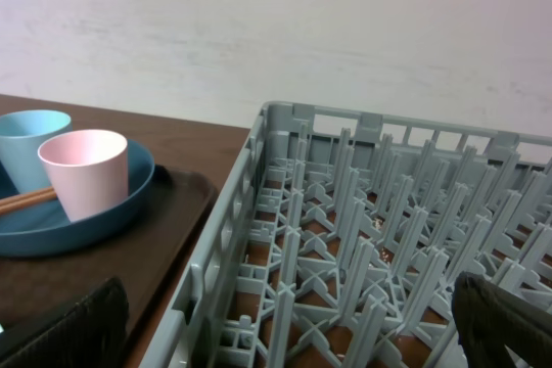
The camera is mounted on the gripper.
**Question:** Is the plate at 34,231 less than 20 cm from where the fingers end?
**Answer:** nope

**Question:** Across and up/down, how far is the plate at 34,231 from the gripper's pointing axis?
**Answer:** 20.2 cm left / 7.5 cm down

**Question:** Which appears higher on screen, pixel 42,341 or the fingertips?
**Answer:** the fingertips

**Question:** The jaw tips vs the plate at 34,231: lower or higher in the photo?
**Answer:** lower

